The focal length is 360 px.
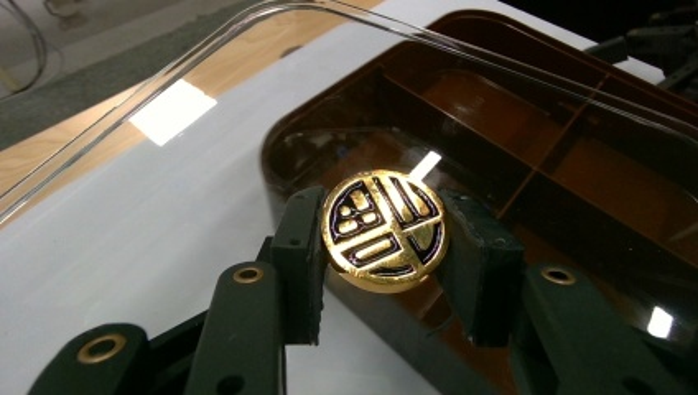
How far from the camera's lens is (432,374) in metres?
0.18

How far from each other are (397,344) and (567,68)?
0.25m

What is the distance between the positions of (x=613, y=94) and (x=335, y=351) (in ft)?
0.89

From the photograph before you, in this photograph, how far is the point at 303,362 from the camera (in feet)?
0.64

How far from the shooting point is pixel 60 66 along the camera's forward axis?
43.77 inches

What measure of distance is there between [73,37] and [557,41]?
138.4 centimetres

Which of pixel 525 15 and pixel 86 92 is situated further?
pixel 86 92

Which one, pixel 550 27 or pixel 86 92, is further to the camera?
pixel 86 92

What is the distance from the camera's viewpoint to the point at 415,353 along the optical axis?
0.583ft

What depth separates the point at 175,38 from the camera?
1241mm

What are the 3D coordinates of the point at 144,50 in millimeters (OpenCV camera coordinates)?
(-690, -497, 1192)

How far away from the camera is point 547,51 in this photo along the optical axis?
28.2 cm

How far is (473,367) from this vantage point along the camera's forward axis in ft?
0.47

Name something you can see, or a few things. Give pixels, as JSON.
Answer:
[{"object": "brown tray", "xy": [578, 124]}, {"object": "round gold knob", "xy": [382, 227]}, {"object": "clear lid", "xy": [249, 74]}]

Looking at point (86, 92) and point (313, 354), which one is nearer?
point (313, 354)

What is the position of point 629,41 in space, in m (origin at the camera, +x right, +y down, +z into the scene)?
(0.260, -0.144, 0.328)

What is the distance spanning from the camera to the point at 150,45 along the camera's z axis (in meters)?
1.21
